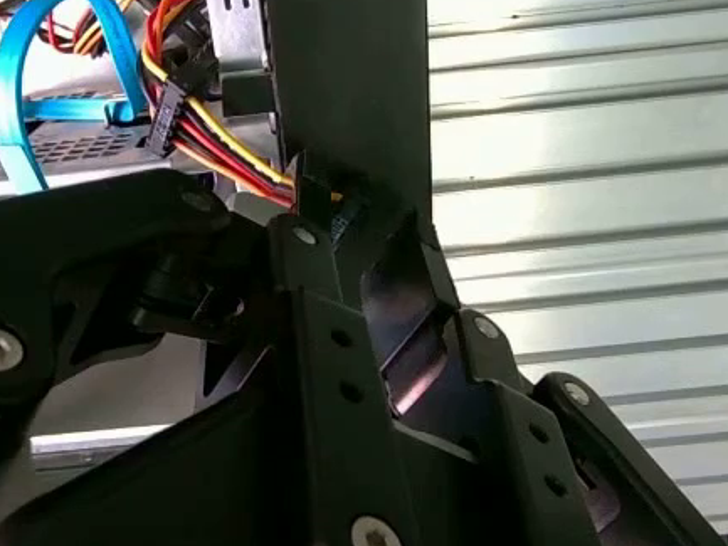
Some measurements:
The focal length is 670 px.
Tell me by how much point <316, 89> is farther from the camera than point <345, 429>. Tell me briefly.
Depth-wise, point <316, 89> exceeds point <345, 429> by 7.4 centimeters.
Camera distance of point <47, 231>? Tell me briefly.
From the lens, point <47, 231> is about 8.6 centimeters away.
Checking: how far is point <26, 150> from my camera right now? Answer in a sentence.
Relative to the camera, point <26, 150> sits at a depth of 15.6 centimeters.
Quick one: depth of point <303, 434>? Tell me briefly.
Point <303, 434> lies at roughly 7.5 centimeters from the camera.
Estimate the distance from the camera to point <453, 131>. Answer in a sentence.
The estimated depth of point <453, 131> from the camera is 34.5 centimeters.
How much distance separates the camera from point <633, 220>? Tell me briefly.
The picture puts point <633, 220> at a depth of 38.1 centimeters.
